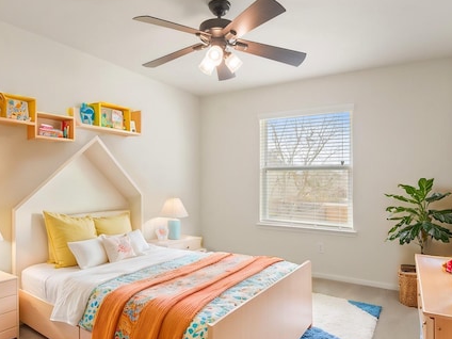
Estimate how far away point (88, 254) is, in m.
2.910
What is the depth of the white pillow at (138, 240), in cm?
337.0
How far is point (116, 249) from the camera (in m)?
3.082
